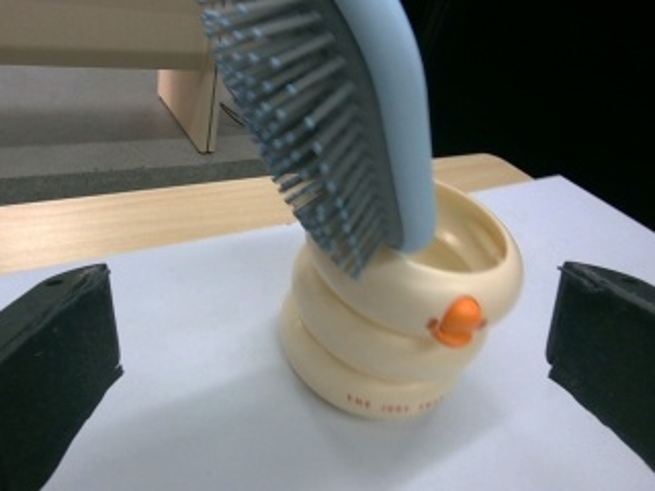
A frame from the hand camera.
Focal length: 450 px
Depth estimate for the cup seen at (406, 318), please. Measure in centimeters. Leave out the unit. 18.0
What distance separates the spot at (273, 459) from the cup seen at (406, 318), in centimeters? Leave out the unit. 9.3
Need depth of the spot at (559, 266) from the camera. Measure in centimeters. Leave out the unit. 40.8
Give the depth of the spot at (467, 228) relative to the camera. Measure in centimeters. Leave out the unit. 23.7
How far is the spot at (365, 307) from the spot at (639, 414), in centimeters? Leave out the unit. 11.7
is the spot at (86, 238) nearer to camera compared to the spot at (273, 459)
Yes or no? no
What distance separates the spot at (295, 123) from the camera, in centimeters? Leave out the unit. 11.4
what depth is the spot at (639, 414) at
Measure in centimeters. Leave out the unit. 7.6
